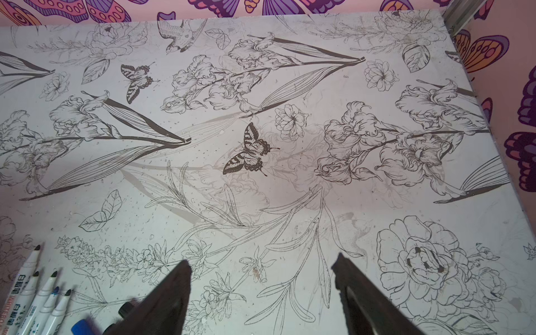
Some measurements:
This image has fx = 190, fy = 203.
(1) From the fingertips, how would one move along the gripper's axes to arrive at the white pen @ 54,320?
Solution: 0.246 metres left, 0.170 metres down and 0.062 metres forward.
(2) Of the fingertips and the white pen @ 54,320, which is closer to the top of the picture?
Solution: The fingertips.
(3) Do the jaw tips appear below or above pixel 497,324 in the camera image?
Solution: Above.
